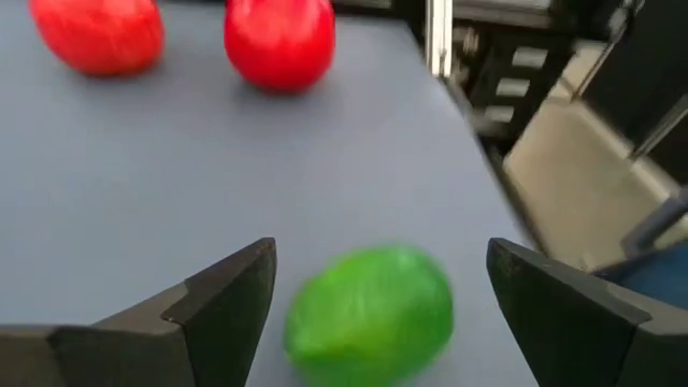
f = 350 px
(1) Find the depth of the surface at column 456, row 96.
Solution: about 0.324 meters
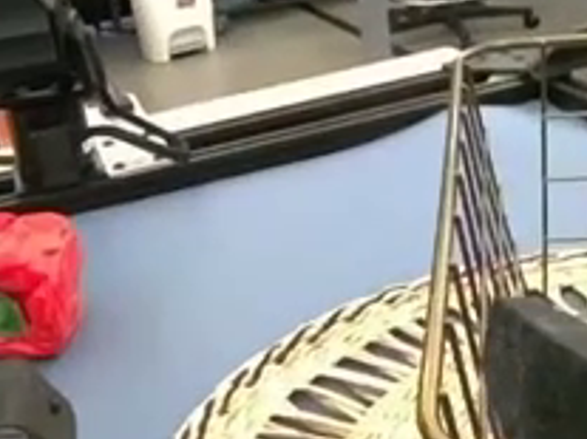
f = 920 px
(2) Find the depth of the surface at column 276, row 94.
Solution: about 0.746 meters
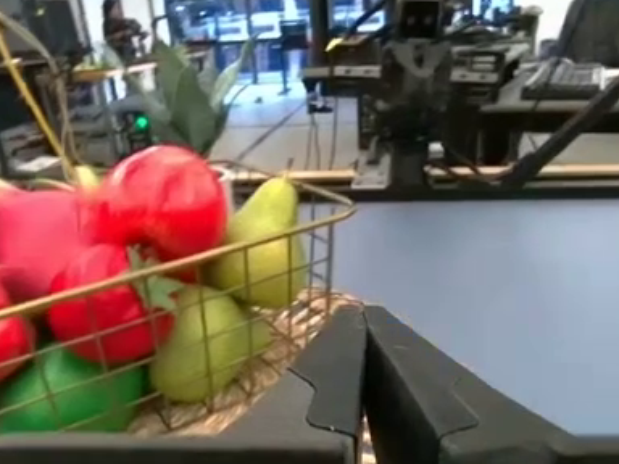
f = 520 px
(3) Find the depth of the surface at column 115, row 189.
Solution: about 0.320 meters
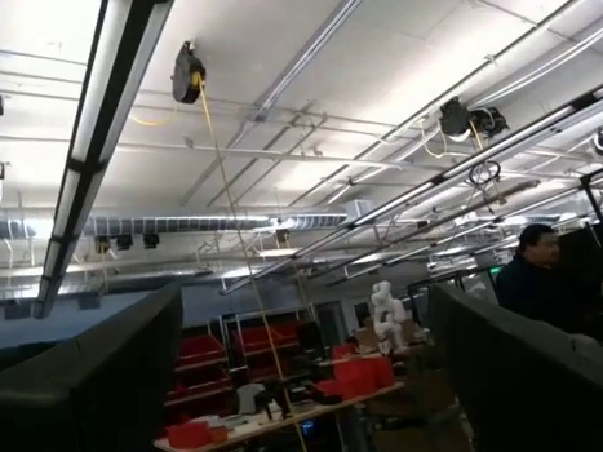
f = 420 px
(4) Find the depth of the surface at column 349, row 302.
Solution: about 5.459 meters
